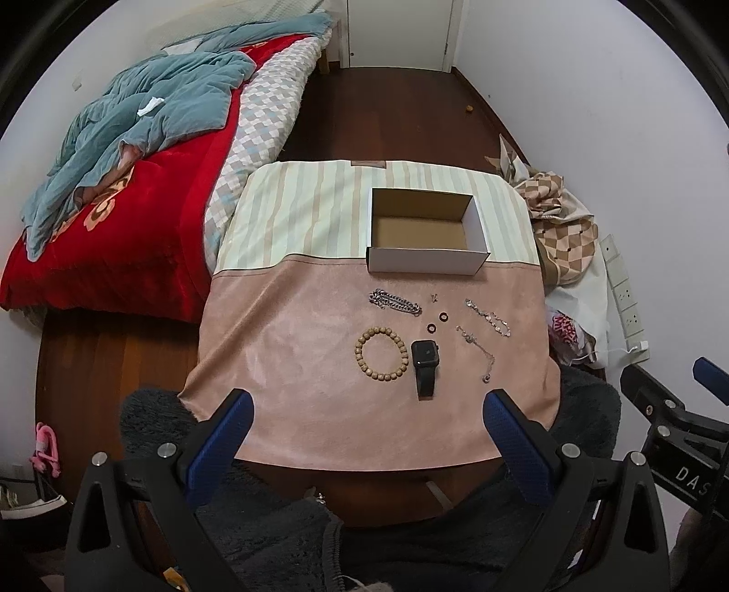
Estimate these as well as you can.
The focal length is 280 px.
1. How far is the surface at 355,122 from where the picture was taken? Give it in mm.
1309 millimetres
2. Is the surface at 200,398 less than 300 millimetres from the camera? Reply YES or NO.
NO
3. What's the z-distance of the surface at 516,90 from the camera? Give it in mm.
994 millimetres
4. Need the closer of the surface at 173,341 and the surface at 211,292 to the camera.
the surface at 211,292
5. Depth reading at the surface at 541,239? Give it in mm.
764 millimetres
6. Estimate depth: the surface at 405,283. Give it in mm.
434 millimetres
